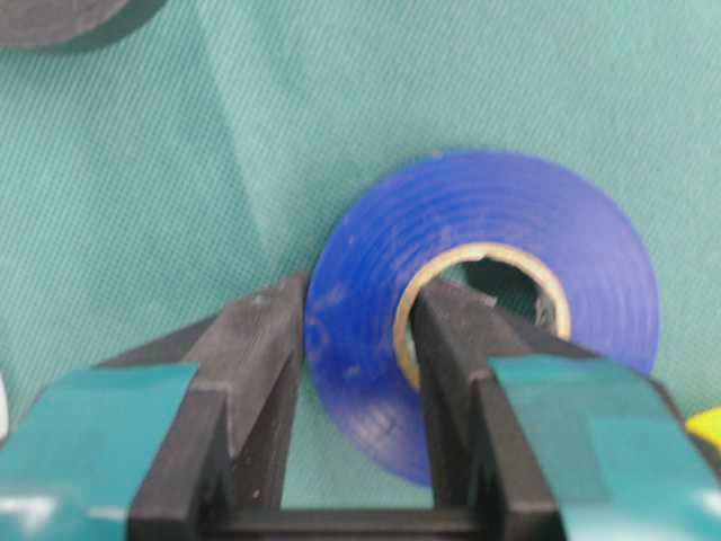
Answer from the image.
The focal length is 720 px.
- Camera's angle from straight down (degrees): 10
